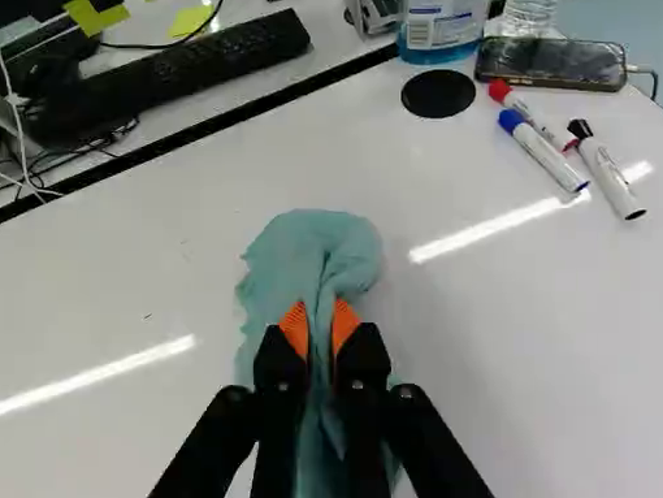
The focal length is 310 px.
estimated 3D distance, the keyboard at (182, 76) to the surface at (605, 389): 60.7 centimetres.
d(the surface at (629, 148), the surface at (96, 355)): 59.5 centimetres.
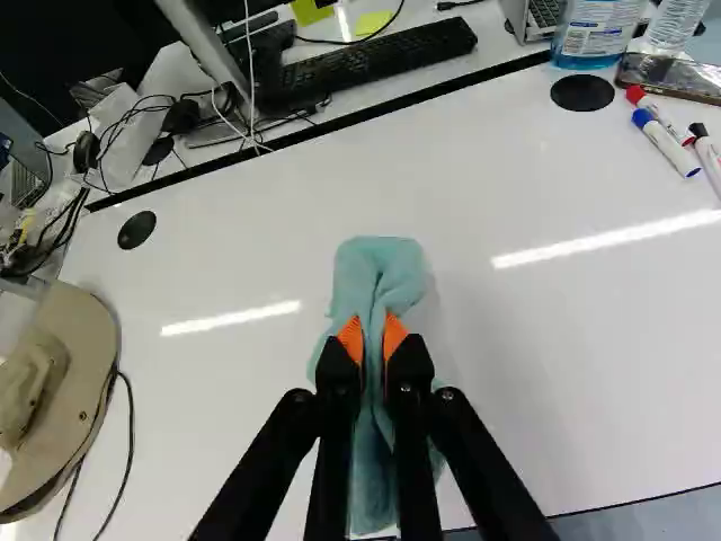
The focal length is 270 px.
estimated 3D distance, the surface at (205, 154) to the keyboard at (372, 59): 39.4 centimetres.
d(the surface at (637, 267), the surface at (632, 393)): 14.2 centimetres.
